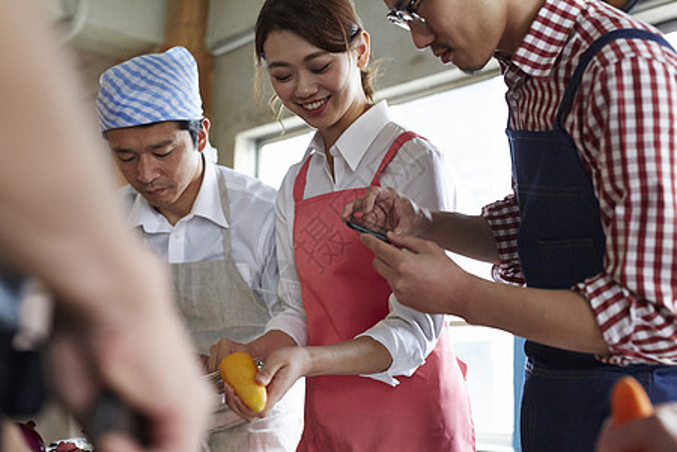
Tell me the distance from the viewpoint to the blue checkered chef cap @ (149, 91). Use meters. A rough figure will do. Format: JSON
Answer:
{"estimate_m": 2.2}
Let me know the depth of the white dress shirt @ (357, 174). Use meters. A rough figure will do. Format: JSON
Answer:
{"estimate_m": 2.0}
